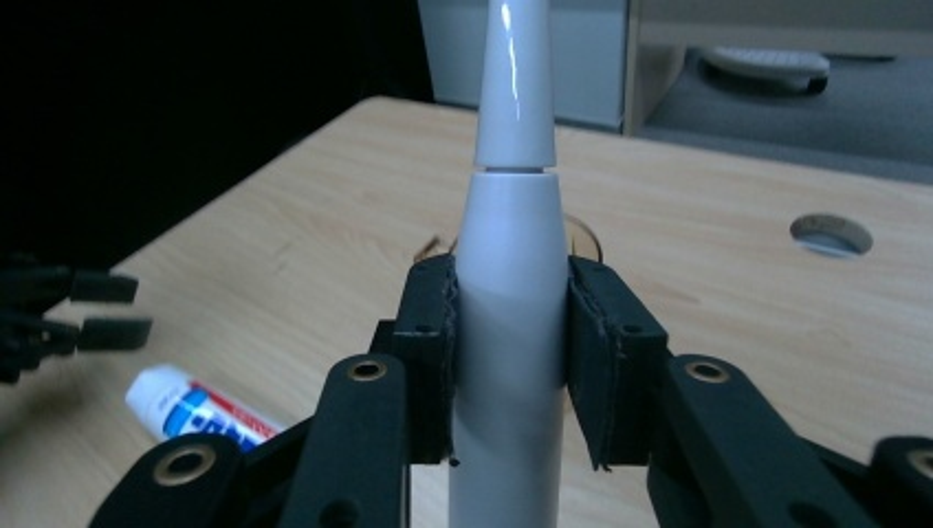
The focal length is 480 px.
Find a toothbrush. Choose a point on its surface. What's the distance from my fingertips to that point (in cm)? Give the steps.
Where the fingertips would meet: pixel (503, 291), depth ≈ 11.2 cm
Toothbrush: pixel (507, 320), depth ≈ 8.8 cm
Forward = object depth − fingertip depth = 8.8 − 11.2 = -2.4 cm
Right of the fingertips ≈ -0.1 cm
Down from the fingertips ≈ 0.4 cm
Total distance = √(forward² + right² + down²) = √((-2.4)² + (-0.1)² + 0.4²) = 2.4 cm
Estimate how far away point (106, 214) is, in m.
1.13
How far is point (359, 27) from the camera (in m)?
1.44
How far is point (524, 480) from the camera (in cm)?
9.5
